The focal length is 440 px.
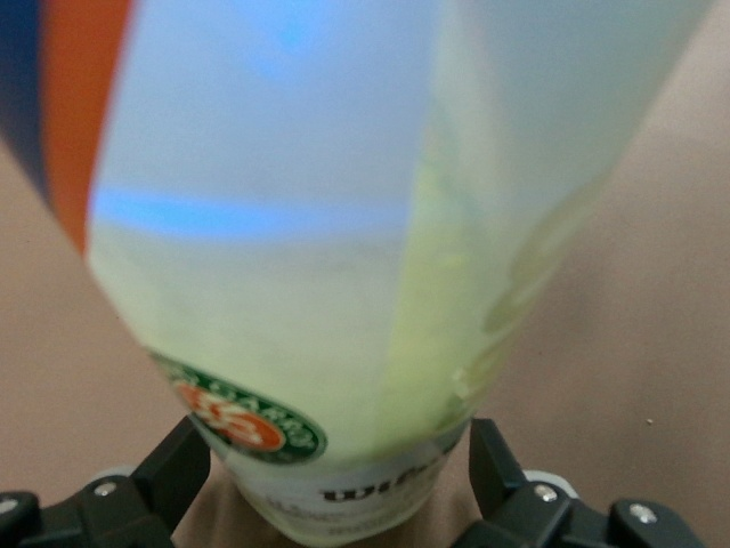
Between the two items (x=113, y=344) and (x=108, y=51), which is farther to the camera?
(x=113, y=344)

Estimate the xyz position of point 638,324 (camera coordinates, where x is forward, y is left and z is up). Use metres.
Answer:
(0.219, -0.135, -0.023)

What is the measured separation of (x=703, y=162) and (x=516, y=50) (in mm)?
327

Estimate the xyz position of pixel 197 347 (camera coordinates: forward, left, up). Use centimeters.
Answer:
(7.6, 2.9, -1.2)

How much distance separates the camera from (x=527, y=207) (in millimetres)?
92

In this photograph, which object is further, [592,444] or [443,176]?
[592,444]

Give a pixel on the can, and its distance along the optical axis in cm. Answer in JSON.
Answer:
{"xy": [342, 285], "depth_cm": 6.9}

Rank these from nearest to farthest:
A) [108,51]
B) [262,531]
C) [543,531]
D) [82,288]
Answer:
[108,51] < [543,531] < [262,531] < [82,288]

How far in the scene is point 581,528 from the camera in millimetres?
100

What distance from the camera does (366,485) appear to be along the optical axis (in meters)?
0.104

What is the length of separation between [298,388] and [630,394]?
177 millimetres

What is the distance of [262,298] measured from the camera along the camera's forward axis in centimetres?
6.9

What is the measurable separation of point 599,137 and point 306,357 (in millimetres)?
155

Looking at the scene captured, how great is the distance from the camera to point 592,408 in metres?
0.190

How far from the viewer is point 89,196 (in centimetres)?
6.9

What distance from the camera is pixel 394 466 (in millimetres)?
100

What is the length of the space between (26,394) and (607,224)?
30.8cm

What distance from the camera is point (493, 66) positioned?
6.5cm
